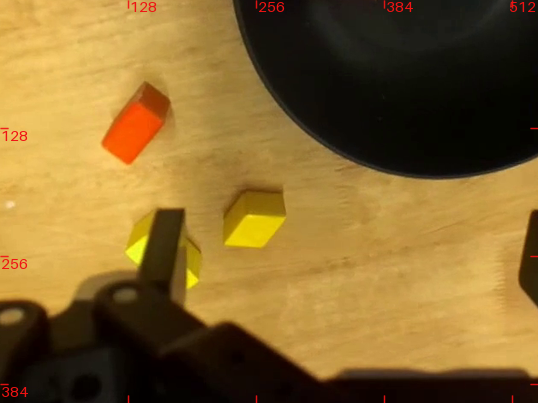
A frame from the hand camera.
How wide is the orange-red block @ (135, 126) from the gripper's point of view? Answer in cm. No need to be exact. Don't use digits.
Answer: two centimetres
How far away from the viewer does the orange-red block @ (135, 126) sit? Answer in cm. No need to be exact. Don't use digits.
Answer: twenty-eight centimetres
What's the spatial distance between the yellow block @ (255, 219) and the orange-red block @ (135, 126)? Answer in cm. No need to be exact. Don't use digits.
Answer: seven centimetres
